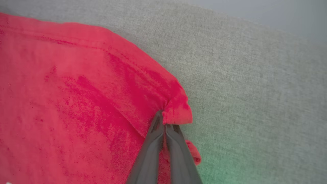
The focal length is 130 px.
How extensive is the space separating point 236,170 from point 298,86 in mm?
99

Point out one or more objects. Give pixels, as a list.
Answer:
- garment (76, 102)

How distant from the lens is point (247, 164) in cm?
10.4

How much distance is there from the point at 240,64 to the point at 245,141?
72 millimetres

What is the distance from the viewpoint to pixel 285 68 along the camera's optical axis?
0.397 ft

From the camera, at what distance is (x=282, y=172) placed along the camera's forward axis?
0.334ft

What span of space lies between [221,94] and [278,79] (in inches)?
2.34

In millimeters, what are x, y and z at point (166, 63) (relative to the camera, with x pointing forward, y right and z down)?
(126, 3, -28)

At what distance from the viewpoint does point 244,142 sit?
10.8cm

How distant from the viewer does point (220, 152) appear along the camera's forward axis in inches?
4.27

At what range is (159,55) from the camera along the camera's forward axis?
4.99 inches

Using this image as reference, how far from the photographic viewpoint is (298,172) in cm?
10.2

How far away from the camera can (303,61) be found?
0.12m

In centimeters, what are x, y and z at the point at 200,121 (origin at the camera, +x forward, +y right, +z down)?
(11.4, 3.4, 2.7)

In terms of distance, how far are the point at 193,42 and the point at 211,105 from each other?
2.53 inches
